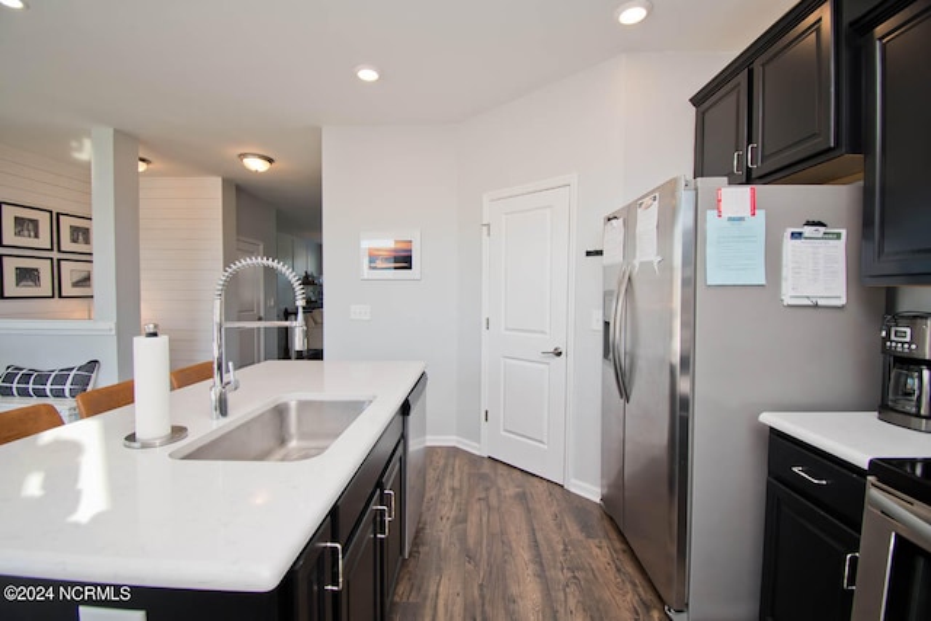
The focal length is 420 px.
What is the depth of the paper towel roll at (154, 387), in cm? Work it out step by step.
Endpoints: (151, 335), (153, 441)
Actual span ≈ 27.0 cm
Apparent span = √((153 − 151)² + (441 − 335)²) = 106 px
Depth = focal length × actual span / apparent span = 420 × 27.0 / 106 = 107.0 cm
